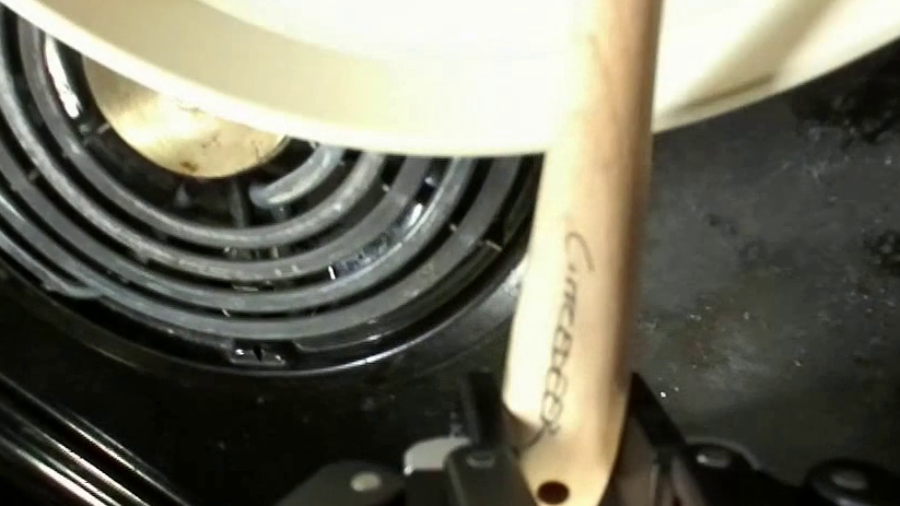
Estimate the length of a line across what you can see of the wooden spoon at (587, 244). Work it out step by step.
Real span ≈ 1.9 cm
Edge pixels: (532, 239), (637, 250)
Span in the image = √((637 - 532)² + (250 - 239)²) = 106 px
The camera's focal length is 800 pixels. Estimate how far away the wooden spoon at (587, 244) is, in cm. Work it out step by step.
Depth = focal length · real span / span in the image = 800 · 1.9 / 106 = 14.3 cm
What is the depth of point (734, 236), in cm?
23.8
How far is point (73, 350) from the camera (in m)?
0.300
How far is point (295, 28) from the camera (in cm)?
18.6
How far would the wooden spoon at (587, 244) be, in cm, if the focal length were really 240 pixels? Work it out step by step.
Depth = focal length · real span / span in the image = 240 · 1.9 / 106 = 4.3 cm
